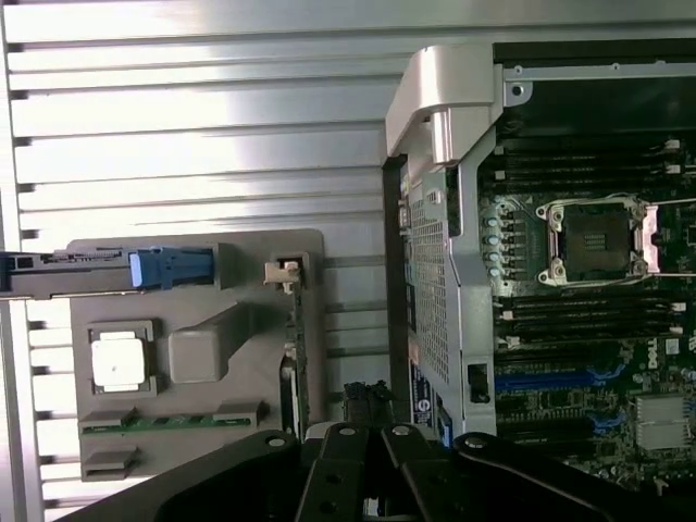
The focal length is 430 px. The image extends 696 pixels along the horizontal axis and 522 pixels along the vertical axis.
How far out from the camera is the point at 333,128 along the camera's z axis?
0.37 metres

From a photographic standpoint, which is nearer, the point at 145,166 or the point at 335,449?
the point at 335,449

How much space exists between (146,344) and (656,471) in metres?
0.46

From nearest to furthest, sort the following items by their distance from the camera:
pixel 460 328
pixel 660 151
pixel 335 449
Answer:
pixel 335 449 < pixel 460 328 < pixel 660 151

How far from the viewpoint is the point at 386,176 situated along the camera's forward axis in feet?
1.18

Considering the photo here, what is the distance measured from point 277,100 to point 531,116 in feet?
0.68

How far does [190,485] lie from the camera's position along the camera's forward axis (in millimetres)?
82

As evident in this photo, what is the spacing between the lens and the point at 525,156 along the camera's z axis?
357 millimetres

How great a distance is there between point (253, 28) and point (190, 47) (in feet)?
0.19

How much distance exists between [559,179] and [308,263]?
0.22 m

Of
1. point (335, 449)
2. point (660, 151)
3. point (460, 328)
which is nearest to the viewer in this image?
point (335, 449)

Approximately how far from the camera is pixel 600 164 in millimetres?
360

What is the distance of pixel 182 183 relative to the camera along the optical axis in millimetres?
373

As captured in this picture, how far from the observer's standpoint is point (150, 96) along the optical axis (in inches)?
14.57

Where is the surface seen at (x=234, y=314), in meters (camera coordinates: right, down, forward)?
(-0.082, 0.035, 0.310)

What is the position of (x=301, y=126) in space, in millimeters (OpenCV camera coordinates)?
(-40, -122, 373)

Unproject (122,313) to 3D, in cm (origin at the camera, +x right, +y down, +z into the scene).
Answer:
(-19.3, 4.1, 36.5)

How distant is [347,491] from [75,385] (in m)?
0.38

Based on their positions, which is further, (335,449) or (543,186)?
(543,186)

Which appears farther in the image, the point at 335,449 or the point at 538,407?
the point at 538,407

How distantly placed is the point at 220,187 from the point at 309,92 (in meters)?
0.11

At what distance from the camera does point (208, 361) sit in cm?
23.1

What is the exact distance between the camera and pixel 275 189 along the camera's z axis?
37.5 centimetres
